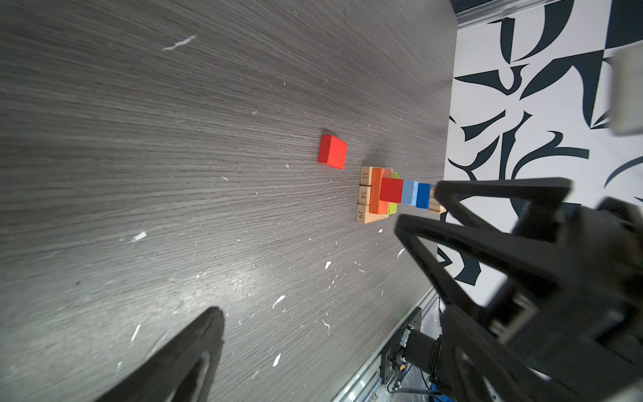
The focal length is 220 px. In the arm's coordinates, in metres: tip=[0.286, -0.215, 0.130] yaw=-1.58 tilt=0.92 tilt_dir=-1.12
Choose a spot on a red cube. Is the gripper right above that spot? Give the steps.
Red cube: pixel (333, 147)
Where the gripper would land: (208, 254)
Error right in the image ≈ 0.125 m
Error up in the image ≈ 0.080 m
Image right, in the arm's axes = (cos(yaw), sin(yaw)) = (cos(-1.58), sin(-1.58)) = (-0.009, -1.000)
Image up, in the arm's axes = (-sin(yaw), cos(yaw)) = (1.000, -0.009)
Move = error right × image right + error up × image up = 0.125 × (-0.009, -1.000) + 0.080 × (1.000, -0.009) = (0.079, -0.126) m
New position = tip + move = (0.286, -0.215) + (0.079, -0.126) = (0.365, -0.341) m
Distance to move = √(0.079² + (-0.126)²) = 0.149 m
Lined up (within 0.02 m)? 0.149 ≥ 0.02, so no
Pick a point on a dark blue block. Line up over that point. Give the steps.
Dark blue block: pixel (423, 201)
Where the gripper would land: (208, 254)
Error right in the image ≈ 0.228 m
Error up in the image ≈ 0.019 m
Image right, in the arm's axes = (cos(yaw), sin(yaw)) = (cos(-1.58), sin(-1.58)) = (-0.009, -1.000)
Image up, in the arm's axes = (-sin(yaw), cos(yaw)) = (1.000, -0.009)
Move = error right × image right + error up × image up = 0.228 × (-0.009, -1.000) + 0.019 × (1.000, -0.009) = (0.017, -0.228) m
New position = tip + move = (0.286, -0.215) + (0.017, -0.228) = (0.303, -0.443) m
Distance to move = √(0.017² + (-0.228)²) = 0.229 m
Already lined up (within 0.02 m)? 0.229 ≥ 0.02, so no
